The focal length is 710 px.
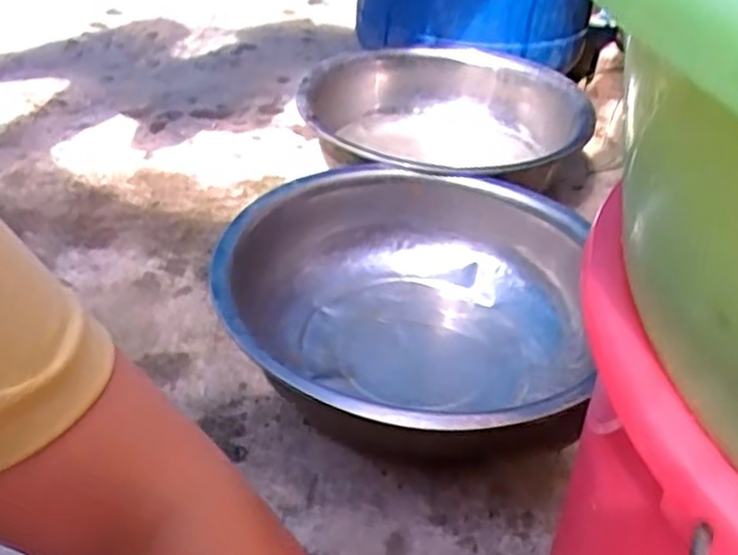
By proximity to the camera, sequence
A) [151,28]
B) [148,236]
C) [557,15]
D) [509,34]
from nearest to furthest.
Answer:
1. [148,236]
2. [557,15]
3. [509,34]
4. [151,28]

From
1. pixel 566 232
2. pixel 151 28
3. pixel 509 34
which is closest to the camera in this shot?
pixel 566 232

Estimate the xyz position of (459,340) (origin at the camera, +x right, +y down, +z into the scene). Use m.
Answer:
(0.097, 0.067, 0.762)

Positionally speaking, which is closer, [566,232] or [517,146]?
[566,232]

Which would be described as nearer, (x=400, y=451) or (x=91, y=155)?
(x=400, y=451)

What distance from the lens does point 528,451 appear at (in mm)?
610

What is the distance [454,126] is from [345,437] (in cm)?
59.6

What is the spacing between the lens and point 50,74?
1.312 meters

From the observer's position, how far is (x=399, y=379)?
71.3cm

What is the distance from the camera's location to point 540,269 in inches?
28.60

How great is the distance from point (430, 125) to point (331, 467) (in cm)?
63.6

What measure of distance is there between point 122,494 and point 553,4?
886mm

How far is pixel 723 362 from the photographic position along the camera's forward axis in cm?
20.9

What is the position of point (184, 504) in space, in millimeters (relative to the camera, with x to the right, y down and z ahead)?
(-64, 79, 245)

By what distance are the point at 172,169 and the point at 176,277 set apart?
0.971 feet

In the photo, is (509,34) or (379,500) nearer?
(379,500)

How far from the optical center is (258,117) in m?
1.175

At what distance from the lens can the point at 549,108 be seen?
0.978 meters

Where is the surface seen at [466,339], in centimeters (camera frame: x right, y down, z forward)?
(10.3, 6.6, 75.6)

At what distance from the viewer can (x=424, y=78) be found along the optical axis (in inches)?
43.26

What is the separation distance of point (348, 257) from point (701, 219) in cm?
61.7

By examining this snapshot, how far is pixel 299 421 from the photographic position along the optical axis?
2.072 feet

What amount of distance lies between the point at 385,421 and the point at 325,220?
1.072 ft
